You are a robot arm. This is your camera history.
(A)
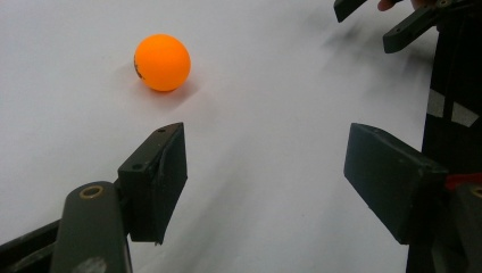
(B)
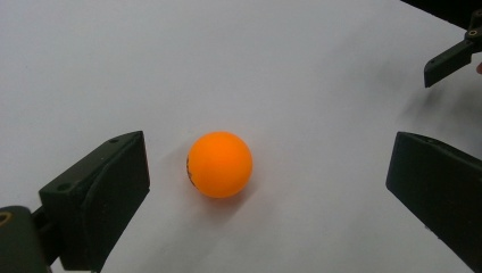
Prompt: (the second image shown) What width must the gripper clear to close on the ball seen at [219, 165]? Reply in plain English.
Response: About 39 millimeters, judging by the image.

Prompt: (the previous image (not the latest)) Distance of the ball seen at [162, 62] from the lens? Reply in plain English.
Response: It's about 170 millimeters away.

